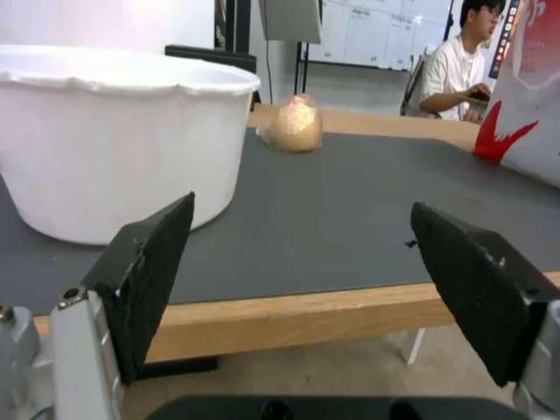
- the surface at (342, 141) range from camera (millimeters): 560
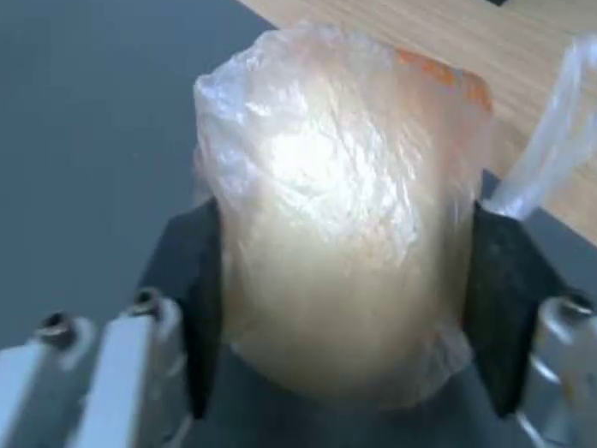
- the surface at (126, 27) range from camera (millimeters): 220
